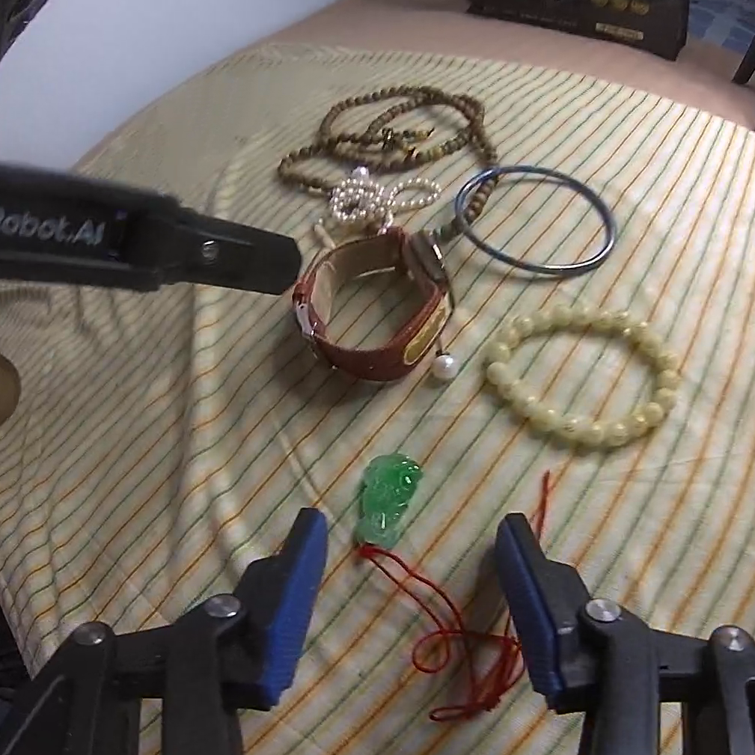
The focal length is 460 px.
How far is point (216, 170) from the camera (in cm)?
25.4
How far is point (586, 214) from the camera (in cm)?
18.4
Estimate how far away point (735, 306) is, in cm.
15.0
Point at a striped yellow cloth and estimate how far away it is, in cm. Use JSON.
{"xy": [167, 441], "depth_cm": 16.6}
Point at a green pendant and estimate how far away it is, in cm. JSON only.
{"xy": [391, 475], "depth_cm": 14.2}
